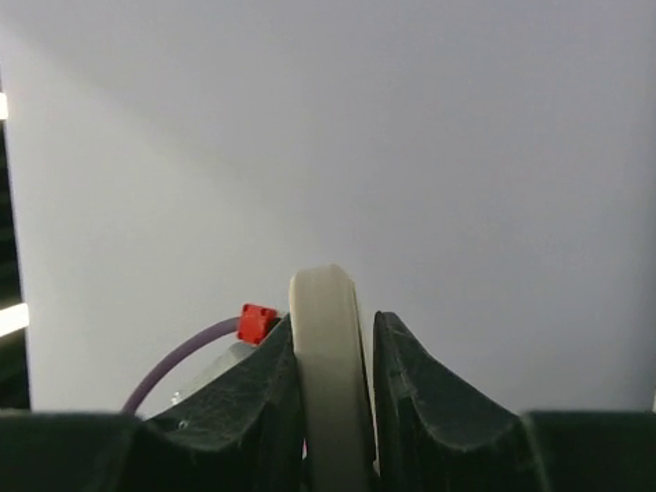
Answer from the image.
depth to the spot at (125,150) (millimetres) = 776
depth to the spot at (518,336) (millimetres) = 736
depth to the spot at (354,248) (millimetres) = 750
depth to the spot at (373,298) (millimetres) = 758
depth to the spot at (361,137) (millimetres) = 725
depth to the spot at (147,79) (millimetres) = 754
